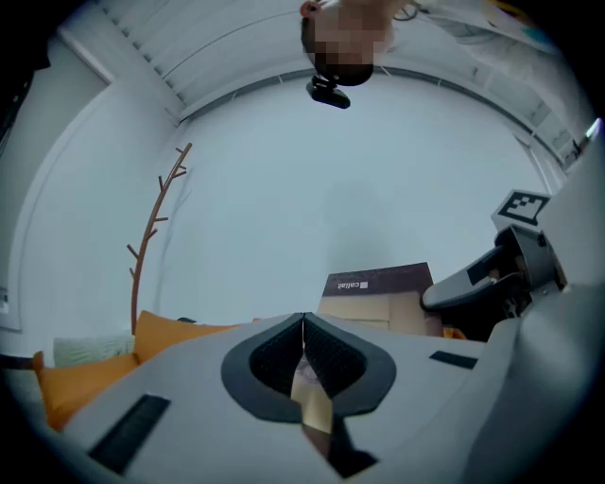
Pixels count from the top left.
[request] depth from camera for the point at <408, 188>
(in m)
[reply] Approximately 0.540 m.
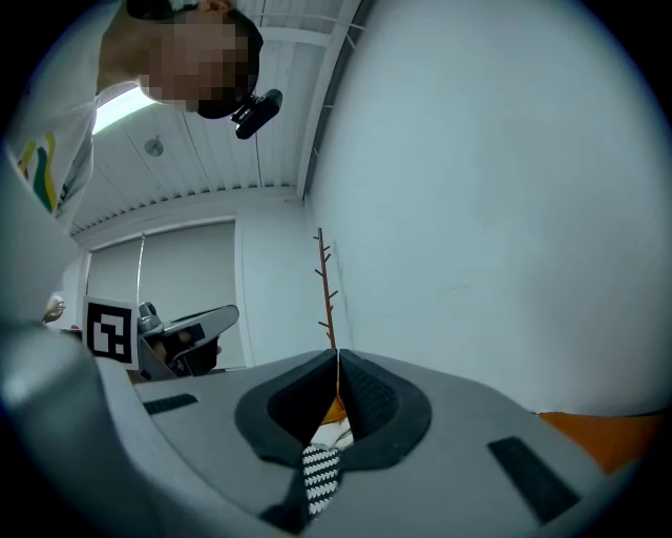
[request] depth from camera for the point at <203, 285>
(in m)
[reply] Approximately 1.792 m.
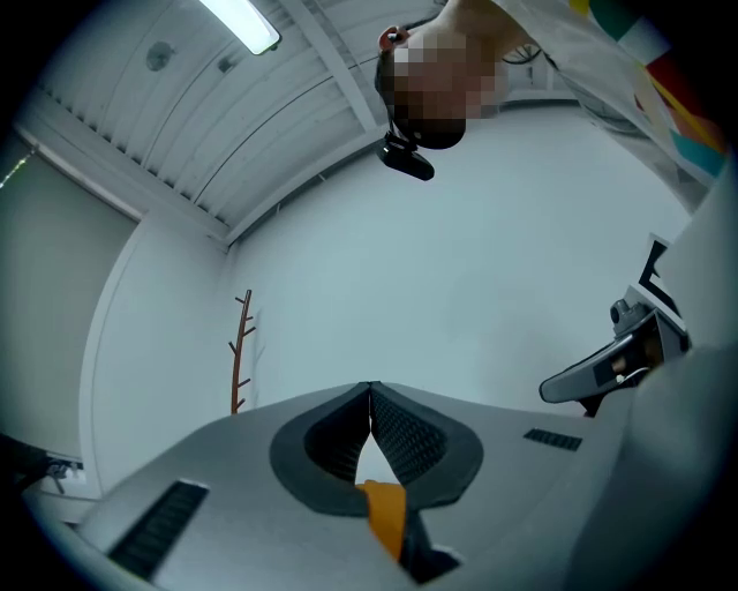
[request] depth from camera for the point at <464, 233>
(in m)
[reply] Approximately 0.714 m.
